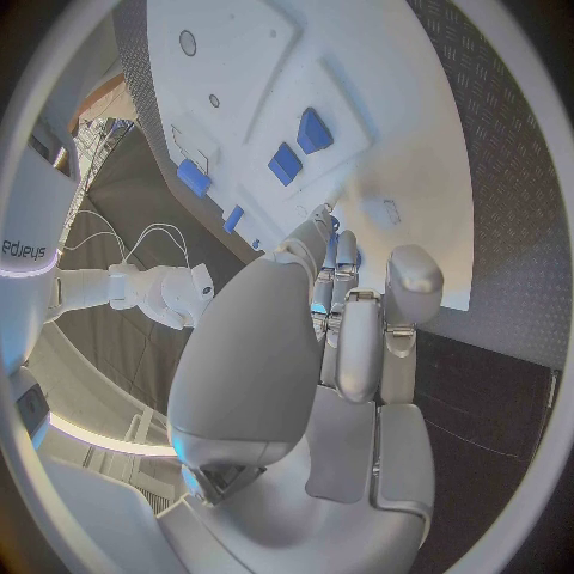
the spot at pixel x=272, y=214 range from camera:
8.8 inches
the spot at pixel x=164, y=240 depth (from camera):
37.7 inches
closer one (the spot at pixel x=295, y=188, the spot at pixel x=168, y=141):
the spot at pixel x=295, y=188
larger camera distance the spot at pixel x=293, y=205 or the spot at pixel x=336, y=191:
the spot at pixel x=293, y=205
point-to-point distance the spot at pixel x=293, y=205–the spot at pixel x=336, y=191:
2.5 inches
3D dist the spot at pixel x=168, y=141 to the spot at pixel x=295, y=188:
11.6 inches
